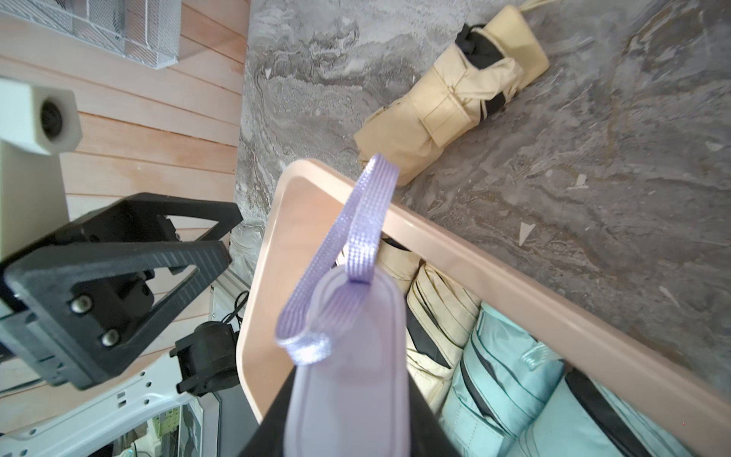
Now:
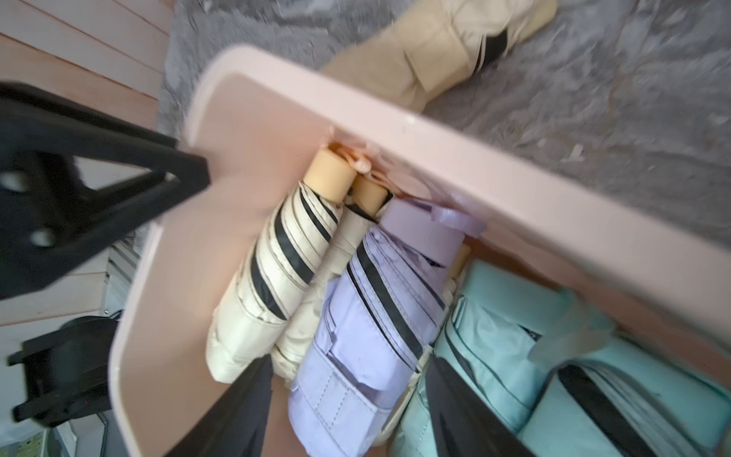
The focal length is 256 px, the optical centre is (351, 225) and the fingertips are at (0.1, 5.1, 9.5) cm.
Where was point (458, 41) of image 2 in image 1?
[460, 106]
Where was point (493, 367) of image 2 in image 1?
[509, 367]
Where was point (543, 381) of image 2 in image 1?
[552, 380]
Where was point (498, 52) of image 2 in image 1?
[499, 105]
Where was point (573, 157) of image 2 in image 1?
[578, 185]
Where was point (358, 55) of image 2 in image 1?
[383, 122]
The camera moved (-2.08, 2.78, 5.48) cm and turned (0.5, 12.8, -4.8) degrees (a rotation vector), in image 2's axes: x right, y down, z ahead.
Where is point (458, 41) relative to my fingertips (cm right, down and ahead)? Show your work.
Match in image 1: (460, 106)
Lens distortion: small
With the camera's turn undone = (460, 106) rotated by (-0.5, -12.8, 4.8) degrees = (406, 123)
Shift in y = 123 − 41 = 82 px
Pixels from centre = 123 − 225 = -102 px
Depth = (focal length × move down − pixels from centre × move ahead) / shift = (256 × 2.78 − (-102) × 5.48) / 82 = (711.68 − (-558.96)) / 82 = 1270.64 / 82 = 15.5 cm
Right of the camera ≈ 6.5 cm
Down from the camera ≈ -10.4 cm
From the fingertips = (right, down, depth) − fingertips = (6.5, -10.4, 15.5) − (0.1, 5.1, 9.5) = (6.4, -15.5, 6.0) cm
Between the fingers? no
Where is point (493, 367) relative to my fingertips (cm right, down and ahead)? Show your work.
Match in image 1: (509, 367)
Lens distortion: small
With the camera's turn undone = (509, 367) rotated by (-0.5, -12.8, 4.8) degrees = (428, 365)
Shift in x = 428 − 493 = -65 px
Pixels from centre = 428 − 351 = 77 px
Depth = (focal length × move right − pixels from centre × move ahead) / shift = (256 × (-2.08) − 77 × 5.48) / (-65) = (-532.48 − 421.96) / (-65) = -954.44 / (-65) = 14.7 cm
Right of the camera ≈ 8.2 cm
Down from the camera ≈ 7.7 cm
From the fingertips = (right, down, depth) − fingertips = (8.2, 7.7, 14.7) − (0.1, 5.1, 9.5) = (8.1, 2.6, 5.2) cm
Between the fingers? no
